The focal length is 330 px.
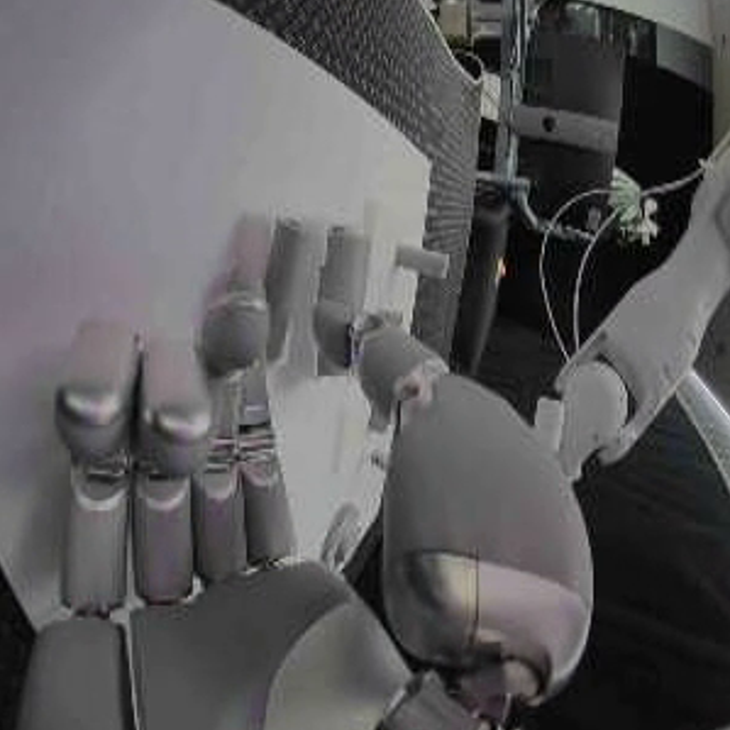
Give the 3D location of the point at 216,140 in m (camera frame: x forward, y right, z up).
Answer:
(0.101, -0.052, 0.067)

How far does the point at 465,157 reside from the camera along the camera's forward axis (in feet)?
1.656

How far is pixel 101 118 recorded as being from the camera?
0.205 ft

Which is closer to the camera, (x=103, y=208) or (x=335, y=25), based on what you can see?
(x=103, y=208)

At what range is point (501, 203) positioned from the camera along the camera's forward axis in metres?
1.249

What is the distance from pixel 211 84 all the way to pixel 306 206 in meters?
0.071

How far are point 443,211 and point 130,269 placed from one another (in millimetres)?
414

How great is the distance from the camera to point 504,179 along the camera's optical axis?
957mm

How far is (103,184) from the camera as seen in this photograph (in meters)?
0.069

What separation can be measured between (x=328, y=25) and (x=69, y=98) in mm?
147

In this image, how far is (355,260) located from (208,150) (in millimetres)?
76

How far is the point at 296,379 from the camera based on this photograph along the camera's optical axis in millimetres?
184

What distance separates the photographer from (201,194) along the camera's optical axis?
101 millimetres

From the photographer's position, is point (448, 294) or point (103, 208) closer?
point (103, 208)

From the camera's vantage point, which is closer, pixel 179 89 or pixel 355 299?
pixel 179 89

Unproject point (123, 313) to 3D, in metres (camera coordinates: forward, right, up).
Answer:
(0.084, -0.075, 0.014)

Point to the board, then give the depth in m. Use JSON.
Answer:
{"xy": [37, 157], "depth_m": 0.049}

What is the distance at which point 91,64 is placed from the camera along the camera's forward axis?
5.5 centimetres
